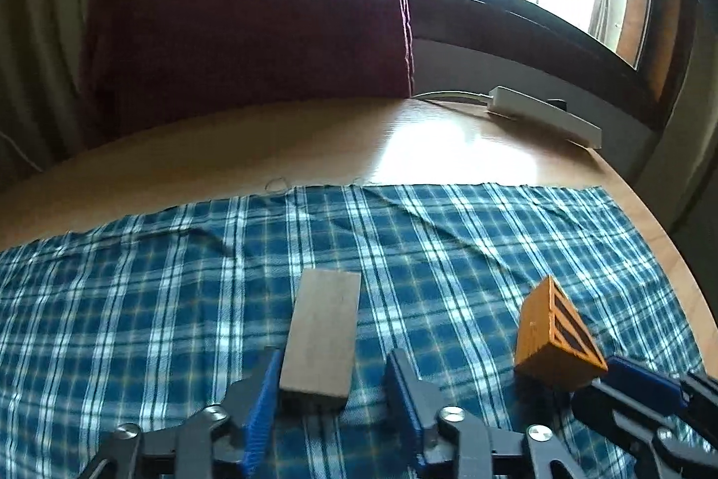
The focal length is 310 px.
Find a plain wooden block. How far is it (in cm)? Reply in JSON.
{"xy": [321, 339], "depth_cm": 10.7}
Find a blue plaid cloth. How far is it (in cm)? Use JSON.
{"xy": [134, 319], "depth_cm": 12.4}
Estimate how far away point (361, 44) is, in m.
0.256
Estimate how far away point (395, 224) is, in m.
0.165
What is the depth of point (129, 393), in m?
0.103
